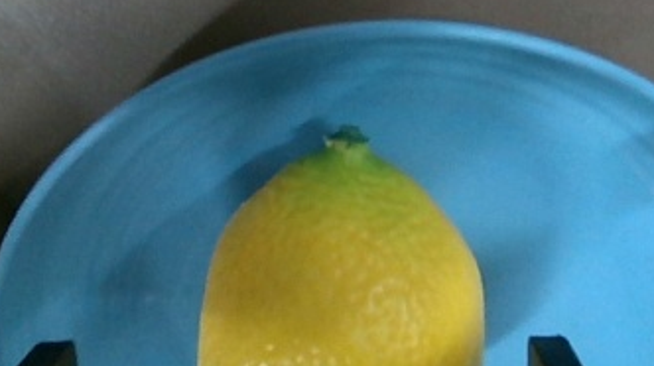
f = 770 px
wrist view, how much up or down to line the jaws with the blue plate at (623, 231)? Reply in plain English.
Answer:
Offset is 0.7 inches up.
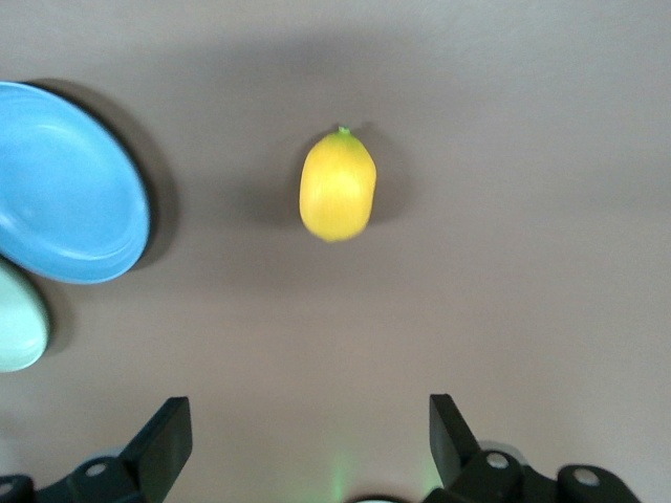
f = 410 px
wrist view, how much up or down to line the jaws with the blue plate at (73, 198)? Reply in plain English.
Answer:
Offset is 3.4 inches up.
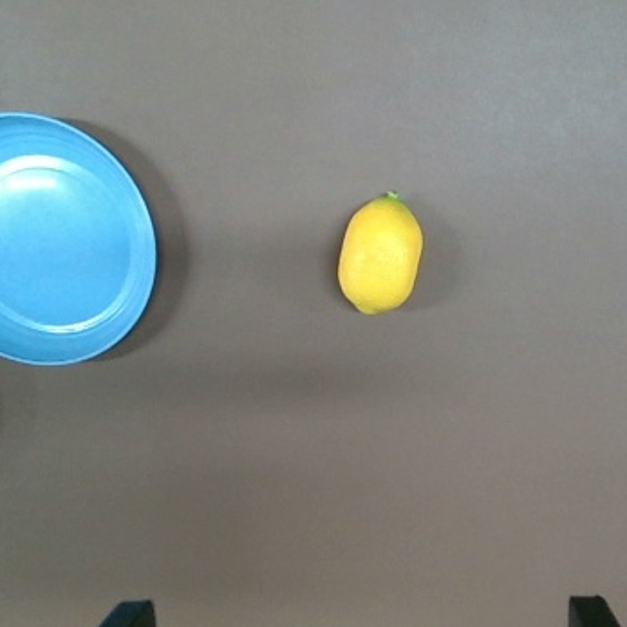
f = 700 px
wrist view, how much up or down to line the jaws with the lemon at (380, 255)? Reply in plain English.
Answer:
Offset is 3.5 inches up.
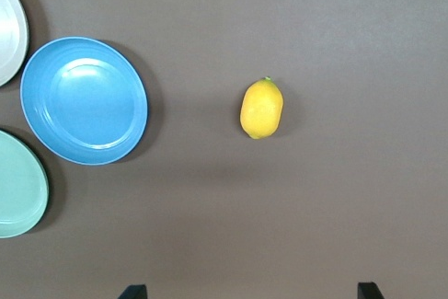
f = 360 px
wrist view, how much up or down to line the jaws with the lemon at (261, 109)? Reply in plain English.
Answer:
Offset is 3.5 inches up.
